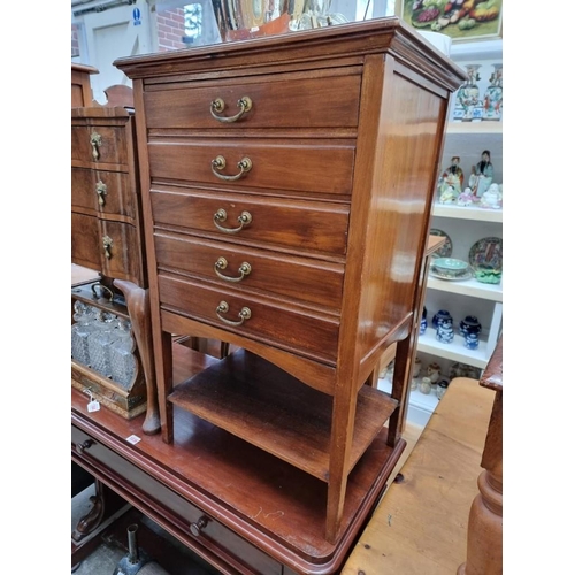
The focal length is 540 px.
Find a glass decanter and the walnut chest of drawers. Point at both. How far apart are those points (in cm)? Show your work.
Glass decanter: at (123, 354), depth ≈ 136.8 cm
Walnut chest of drawers: at (290, 230), depth ≈ 97.9 cm
Difference across the image ≈ 50.2 cm
Depth difference = 136.8 - 97.9 = 38.9 cm
Straight-line distance = √(difference across the image² + depth difference²) = √(50.2² + 38.9²) = 63.5 cm
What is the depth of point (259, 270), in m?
1.022
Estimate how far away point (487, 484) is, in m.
0.853
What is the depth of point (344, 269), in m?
0.949
